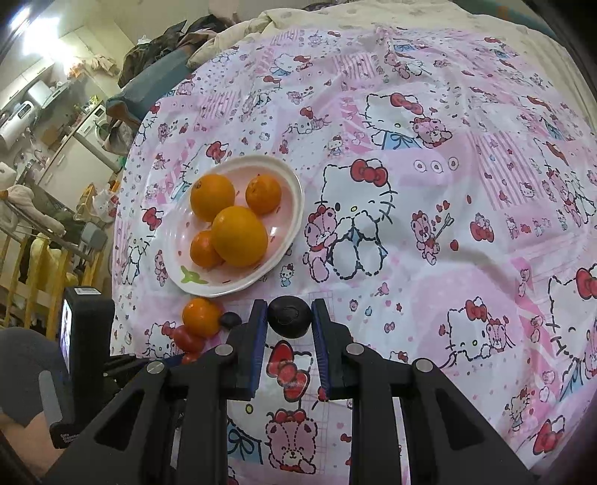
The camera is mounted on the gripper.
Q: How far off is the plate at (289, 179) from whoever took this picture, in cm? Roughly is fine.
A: 26
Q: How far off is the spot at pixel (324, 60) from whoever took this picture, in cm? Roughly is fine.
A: 36
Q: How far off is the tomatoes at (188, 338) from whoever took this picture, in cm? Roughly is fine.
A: 21
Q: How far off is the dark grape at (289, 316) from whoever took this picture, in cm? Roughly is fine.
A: 11
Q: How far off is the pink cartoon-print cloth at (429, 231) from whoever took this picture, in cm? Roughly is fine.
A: 19
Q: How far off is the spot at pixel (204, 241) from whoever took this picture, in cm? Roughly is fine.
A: 25
